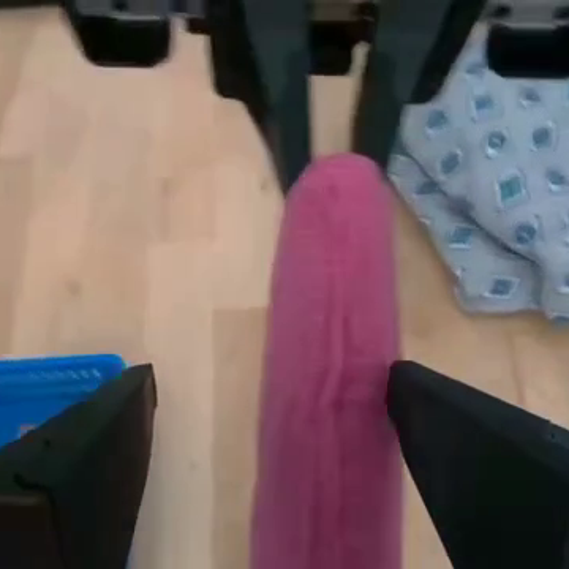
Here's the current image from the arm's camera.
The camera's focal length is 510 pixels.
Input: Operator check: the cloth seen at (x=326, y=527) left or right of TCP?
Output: right
